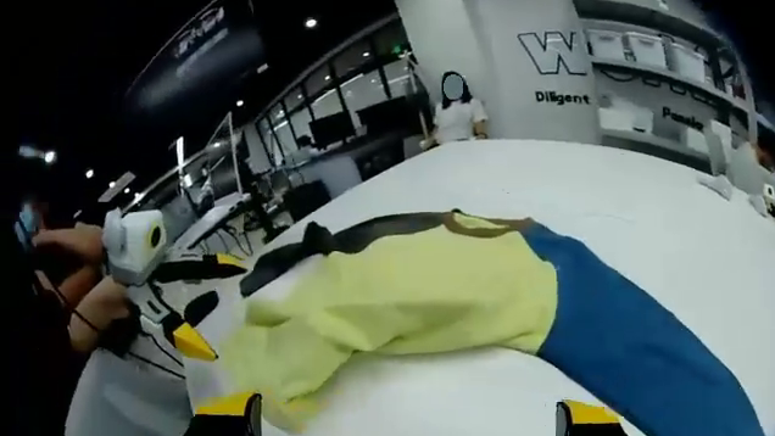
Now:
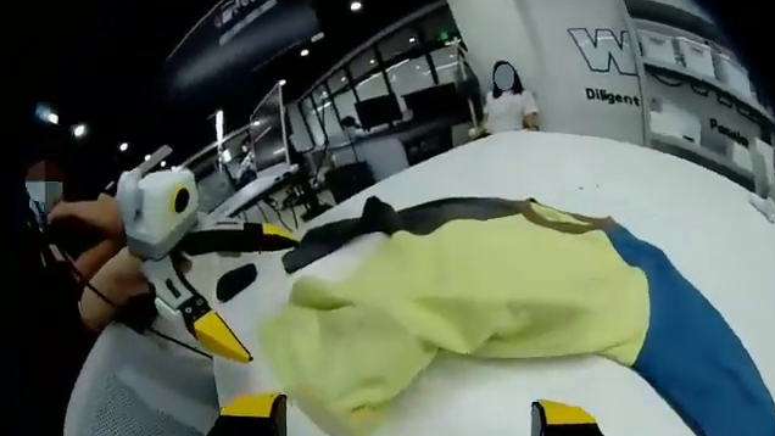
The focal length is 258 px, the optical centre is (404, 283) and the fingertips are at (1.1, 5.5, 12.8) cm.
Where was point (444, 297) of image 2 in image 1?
[368, 306]
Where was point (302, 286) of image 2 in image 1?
[255, 307]
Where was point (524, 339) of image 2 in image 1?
[434, 336]
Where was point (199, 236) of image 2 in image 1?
[168, 266]
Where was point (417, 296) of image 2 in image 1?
[346, 307]
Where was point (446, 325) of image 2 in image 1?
[370, 330]
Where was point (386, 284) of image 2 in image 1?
[321, 300]
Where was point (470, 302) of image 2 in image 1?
[391, 308]
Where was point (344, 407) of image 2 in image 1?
[284, 404]
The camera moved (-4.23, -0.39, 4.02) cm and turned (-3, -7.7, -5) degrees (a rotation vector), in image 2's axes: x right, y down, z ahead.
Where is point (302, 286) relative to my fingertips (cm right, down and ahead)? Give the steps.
In image 1: (255, 307)
Lens distortion: too large to triangulate
Estimated depth: about 29.8 cm
Right of the camera: about -12.4 cm
Down from the camera: about 0.4 cm
Offset = (right, down, depth) - fingertips = (-12.4, 0.4, 29.8) - (1.1, 5.5, 12.8) = (-13.5, -5.1, 17.0) cm
If I closed now, would that point be between the fingertips? no
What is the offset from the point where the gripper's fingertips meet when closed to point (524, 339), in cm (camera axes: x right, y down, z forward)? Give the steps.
In image 1: (434, 336)
Lens distortion: too large to triangulate
Estimated depth: about 17.0 cm
Right of the camera: about 8.7 cm
Down from the camera: about 4.1 cm
Offset = (right, down, depth) - fingertips = (8.7, 4.1, 17.0) - (1.1, 5.5, 12.8) = (7.6, -1.4, 4.2) cm
If I closed now, would that point be between the fingertips? no
